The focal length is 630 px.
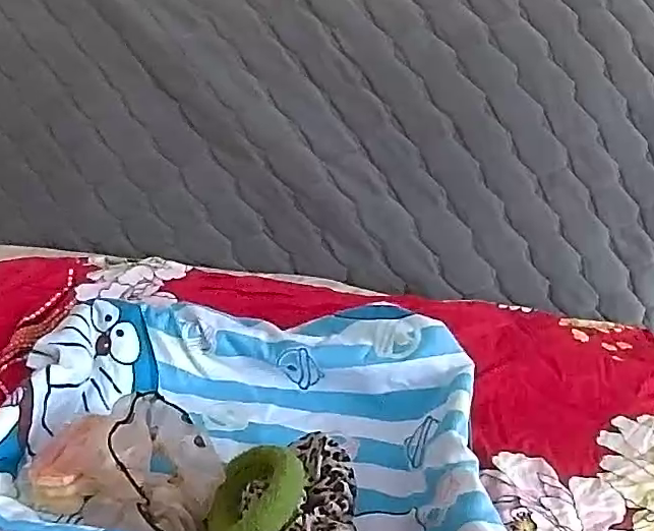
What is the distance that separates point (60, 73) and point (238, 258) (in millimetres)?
299

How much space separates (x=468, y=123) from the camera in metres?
0.655

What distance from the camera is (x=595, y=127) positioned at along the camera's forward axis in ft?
2.115

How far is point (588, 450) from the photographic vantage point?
430mm

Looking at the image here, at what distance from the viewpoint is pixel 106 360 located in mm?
452

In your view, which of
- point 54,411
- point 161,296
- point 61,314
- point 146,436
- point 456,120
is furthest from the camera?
point 456,120

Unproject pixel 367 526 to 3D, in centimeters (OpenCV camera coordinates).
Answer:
(2.9, 15.5, 35.7)

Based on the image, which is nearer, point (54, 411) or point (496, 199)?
point (54, 411)

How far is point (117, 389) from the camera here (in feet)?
1.459

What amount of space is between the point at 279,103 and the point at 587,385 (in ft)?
1.342

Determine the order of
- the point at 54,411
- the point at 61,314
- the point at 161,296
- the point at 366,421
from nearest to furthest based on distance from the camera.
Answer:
1. the point at 54,411
2. the point at 366,421
3. the point at 61,314
4. the point at 161,296

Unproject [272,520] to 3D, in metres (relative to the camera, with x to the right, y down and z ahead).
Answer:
(-0.026, 0.130, 0.301)

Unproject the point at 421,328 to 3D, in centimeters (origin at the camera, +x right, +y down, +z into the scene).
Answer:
(6.9, 4.3, 45.2)

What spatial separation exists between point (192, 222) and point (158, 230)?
0.043 meters

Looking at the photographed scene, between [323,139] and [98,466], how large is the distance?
1.454 ft

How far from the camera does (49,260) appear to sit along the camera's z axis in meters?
0.619

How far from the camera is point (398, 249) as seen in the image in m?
0.691

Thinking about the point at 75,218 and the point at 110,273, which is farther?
the point at 75,218

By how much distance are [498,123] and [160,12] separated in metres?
0.375

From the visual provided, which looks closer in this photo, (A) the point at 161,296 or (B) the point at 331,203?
(A) the point at 161,296

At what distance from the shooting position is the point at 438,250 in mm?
690

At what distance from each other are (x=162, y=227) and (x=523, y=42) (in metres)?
0.459

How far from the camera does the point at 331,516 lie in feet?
1.101
